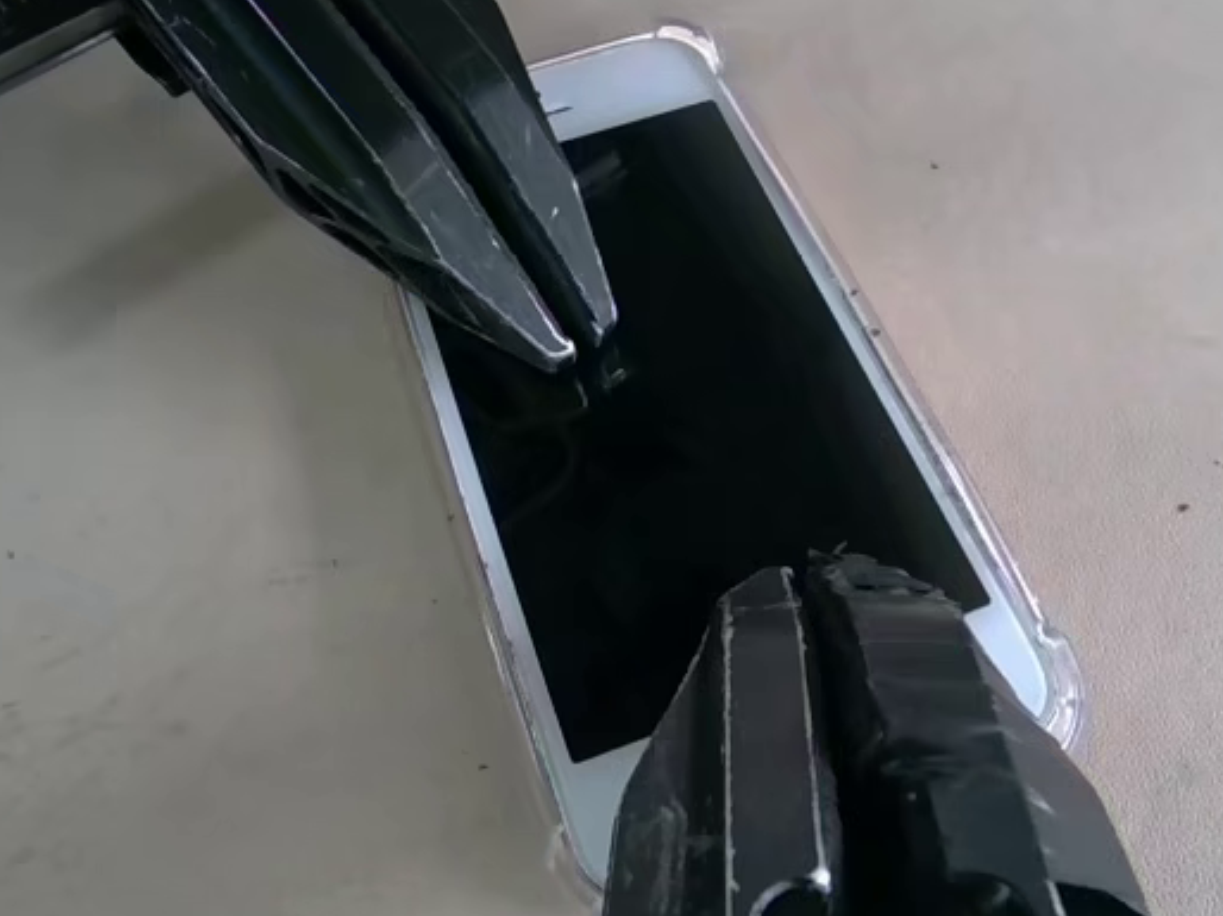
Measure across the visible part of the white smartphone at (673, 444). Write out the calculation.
Actual span ≈ 5.6 cm
Opposite edges: (457, 512), (900, 374)
Span in pixels = √((900 - 457)² + (512 - 374)²) = 464 px
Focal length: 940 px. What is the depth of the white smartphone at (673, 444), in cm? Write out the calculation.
Distance from the camera = focal length × actual span / span in pixels = 940 × 5.6 / 464 = 11.3 cm
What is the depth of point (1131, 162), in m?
0.132
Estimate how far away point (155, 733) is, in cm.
10.7
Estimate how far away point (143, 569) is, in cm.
11.5
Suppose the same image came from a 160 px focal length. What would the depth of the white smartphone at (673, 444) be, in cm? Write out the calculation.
Distance from the camera = focal length × actual span / span in pixels = 160 × 5.6 / 464 = 1.9 cm
